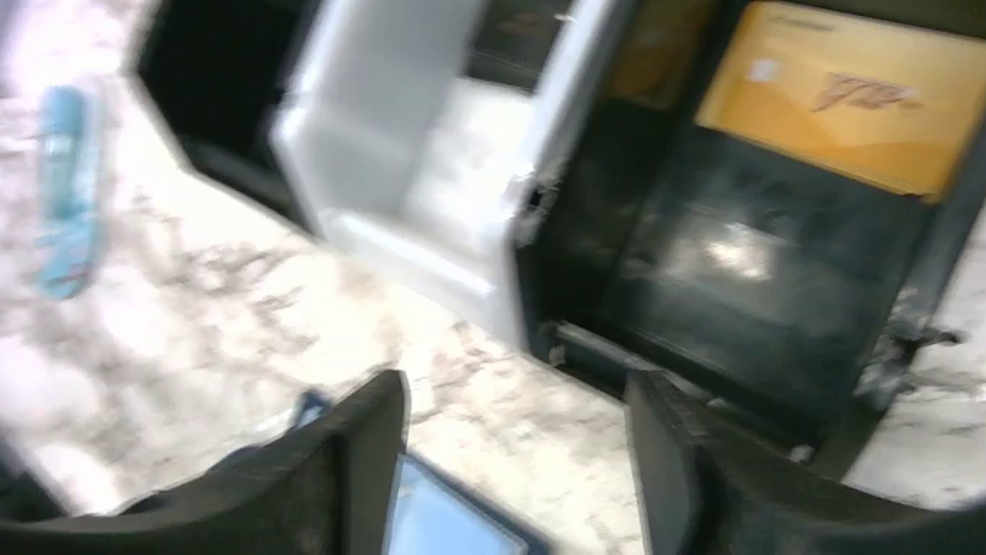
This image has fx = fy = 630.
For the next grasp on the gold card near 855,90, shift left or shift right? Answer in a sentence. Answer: That's right.
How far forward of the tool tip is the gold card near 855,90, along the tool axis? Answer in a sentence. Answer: The gold card near 855,90 is 12.5 centimeters ahead.
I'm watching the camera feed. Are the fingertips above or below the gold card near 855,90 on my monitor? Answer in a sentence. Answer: In the frame, the fingertips are below the gold card near 855,90.
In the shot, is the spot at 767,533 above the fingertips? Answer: No.
